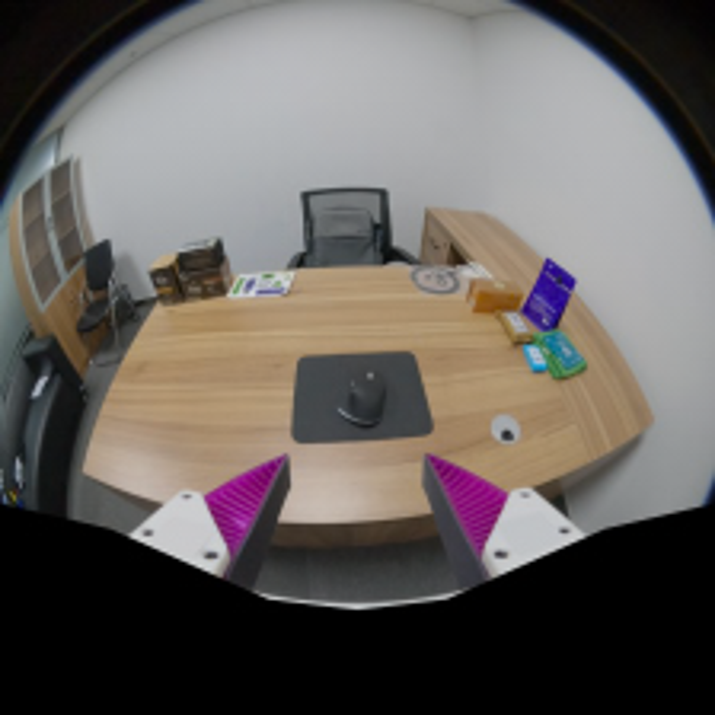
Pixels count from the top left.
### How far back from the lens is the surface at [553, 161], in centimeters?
approx. 79.3 centimeters

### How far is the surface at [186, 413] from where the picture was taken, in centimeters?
approx. 49.4 centimeters

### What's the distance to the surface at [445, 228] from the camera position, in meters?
approx. 1.220 meters

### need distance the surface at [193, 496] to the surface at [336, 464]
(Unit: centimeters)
approx. 37.5 centimeters

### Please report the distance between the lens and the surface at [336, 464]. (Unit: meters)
approx. 0.445 meters

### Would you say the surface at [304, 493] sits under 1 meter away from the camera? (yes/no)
yes

